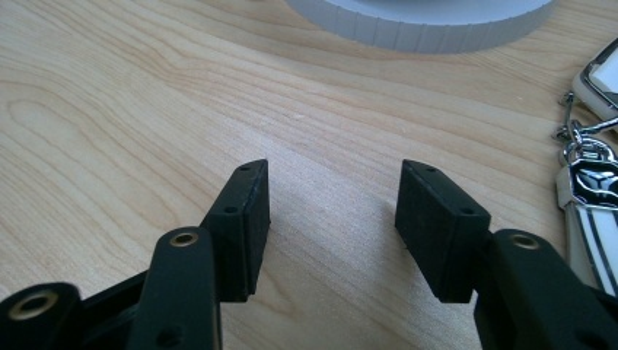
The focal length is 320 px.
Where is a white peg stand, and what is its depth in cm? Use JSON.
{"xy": [408, 25], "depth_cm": 14.1}
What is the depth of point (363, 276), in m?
0.100
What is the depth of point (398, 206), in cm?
10.2
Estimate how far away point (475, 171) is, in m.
0.119
